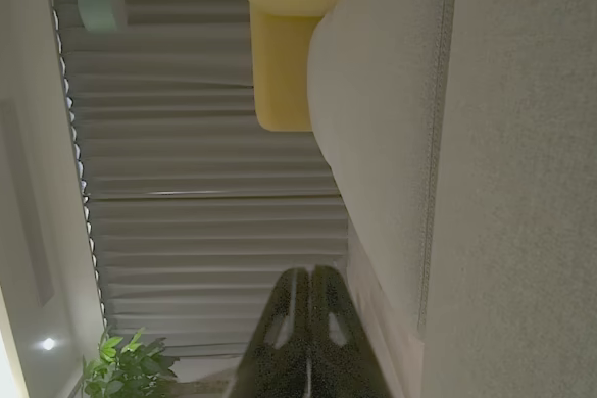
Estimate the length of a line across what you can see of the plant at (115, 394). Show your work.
Physical span ≈ 60.0 cm
Opposite edges: (82, 396), (170, 391)
Apparent span = sqrt((170 - 82)^2 + (396 - 391)^2) = 88 px
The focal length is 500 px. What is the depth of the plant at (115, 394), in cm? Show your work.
Distance from the camera = focal length * physical span / apparent span = 500 * 60.0 / 88 = 340.9 cm
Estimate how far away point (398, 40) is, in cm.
61.3
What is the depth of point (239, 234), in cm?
401.2
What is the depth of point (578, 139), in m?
0.200
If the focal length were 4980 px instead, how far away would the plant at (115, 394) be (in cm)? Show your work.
Distance from the camera = focal length * physical span / apparent span = 4980 * 60.0 / 88 = 3395.5 cm
